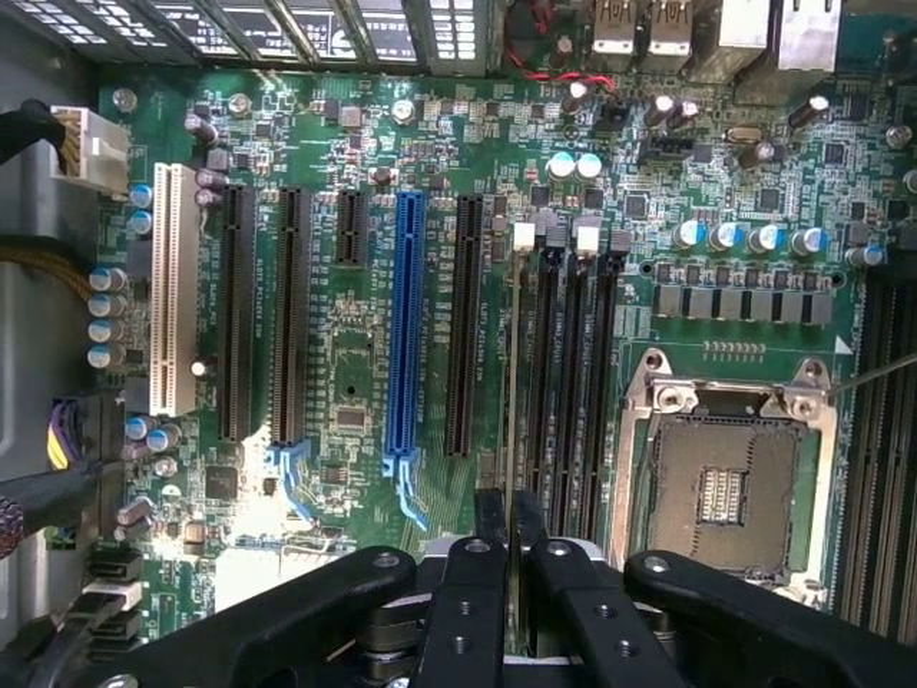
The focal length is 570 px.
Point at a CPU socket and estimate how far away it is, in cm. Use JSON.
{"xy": [724, 480], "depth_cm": 20.0}
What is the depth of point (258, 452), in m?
0.206
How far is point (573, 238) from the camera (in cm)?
19.3
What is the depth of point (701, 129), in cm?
19.2
